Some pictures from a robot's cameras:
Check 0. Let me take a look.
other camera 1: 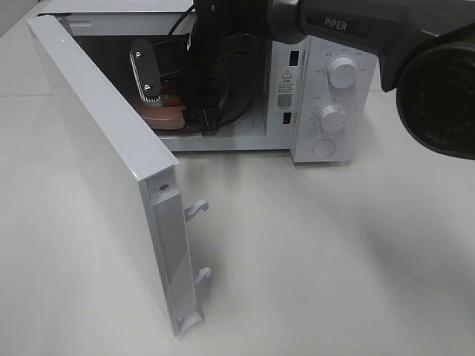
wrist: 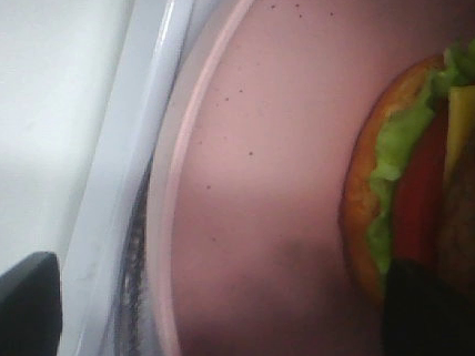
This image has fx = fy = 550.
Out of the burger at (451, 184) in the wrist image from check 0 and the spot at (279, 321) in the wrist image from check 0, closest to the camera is the burger at (451, 184) in the wrist image from check 0.
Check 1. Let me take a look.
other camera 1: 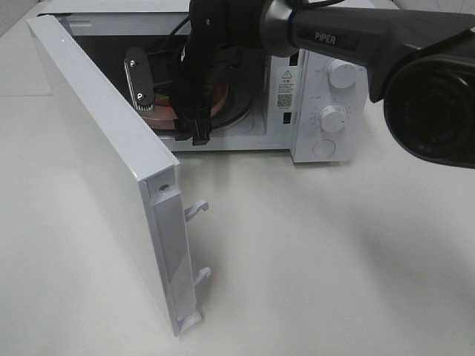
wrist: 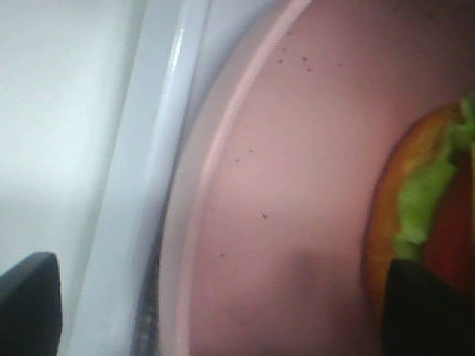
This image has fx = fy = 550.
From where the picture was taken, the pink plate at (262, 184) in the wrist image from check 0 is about 17.1 centimetres away.
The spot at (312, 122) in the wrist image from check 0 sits 17.7 centimetres from the camera.
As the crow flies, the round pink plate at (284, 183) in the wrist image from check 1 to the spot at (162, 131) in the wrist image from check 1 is 3.8 centimetres.
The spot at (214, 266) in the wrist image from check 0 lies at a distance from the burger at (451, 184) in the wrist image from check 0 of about 7.1 centimetres.
